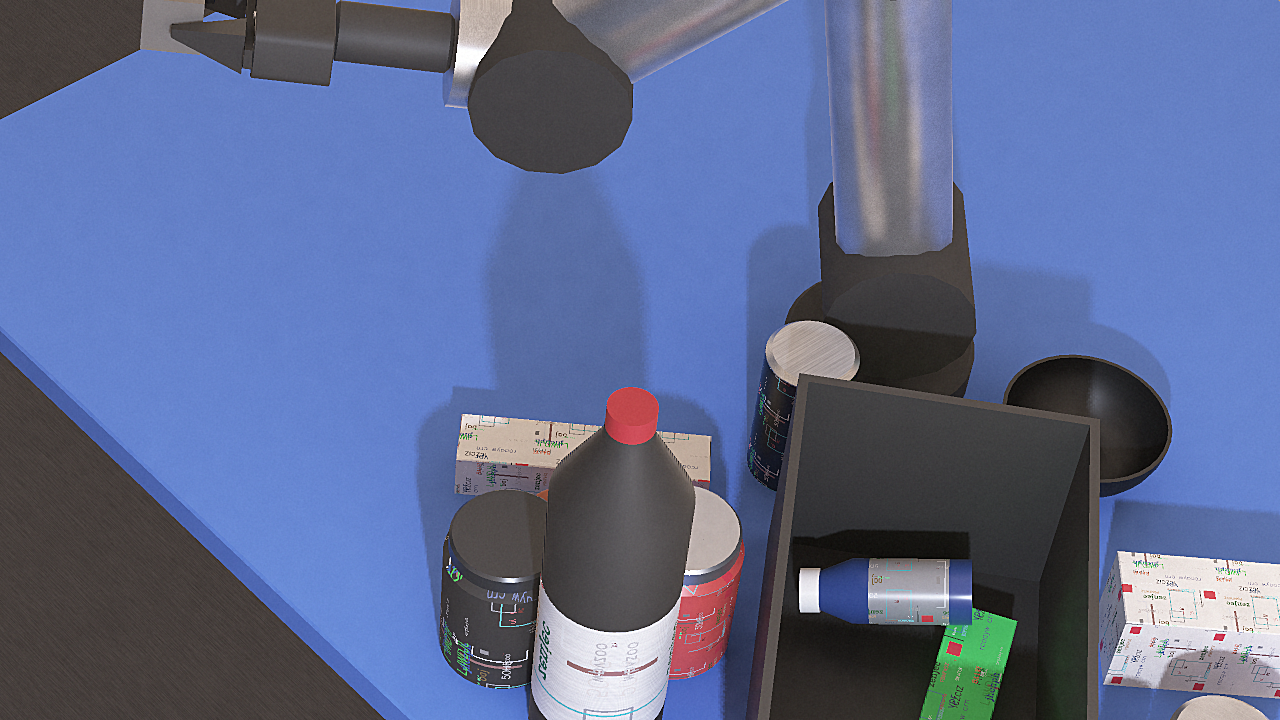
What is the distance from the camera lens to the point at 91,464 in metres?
2.912

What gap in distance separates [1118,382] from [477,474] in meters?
0.483

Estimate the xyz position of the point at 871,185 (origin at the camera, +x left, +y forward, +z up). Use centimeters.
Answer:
(-15.8, 171.4, 11.9)

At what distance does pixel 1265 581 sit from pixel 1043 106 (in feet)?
1.867

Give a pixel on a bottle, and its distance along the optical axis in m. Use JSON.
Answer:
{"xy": [891, 591], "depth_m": 1.665}

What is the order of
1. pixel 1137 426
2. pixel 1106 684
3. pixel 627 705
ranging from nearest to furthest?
pixel 627 705, pixel 1106 684, pixel 1137 426

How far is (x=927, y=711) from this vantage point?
1639mm

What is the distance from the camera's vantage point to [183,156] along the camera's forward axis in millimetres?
1997

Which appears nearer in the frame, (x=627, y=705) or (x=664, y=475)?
(x=664, y=475)

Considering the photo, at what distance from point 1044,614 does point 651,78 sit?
62.5 centimetres

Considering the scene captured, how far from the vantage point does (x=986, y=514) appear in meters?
1.725

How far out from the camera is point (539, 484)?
5.812 feet

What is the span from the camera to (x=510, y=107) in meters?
1.665

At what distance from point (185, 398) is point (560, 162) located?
34.3 centimetres

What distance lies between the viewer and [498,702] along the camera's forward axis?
5.461ft

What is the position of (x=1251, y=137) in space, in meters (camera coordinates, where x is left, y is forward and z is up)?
(-0.517, 2.122, 0.188)

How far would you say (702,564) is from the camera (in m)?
1.609

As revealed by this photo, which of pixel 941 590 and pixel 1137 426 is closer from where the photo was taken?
pixel 941 590
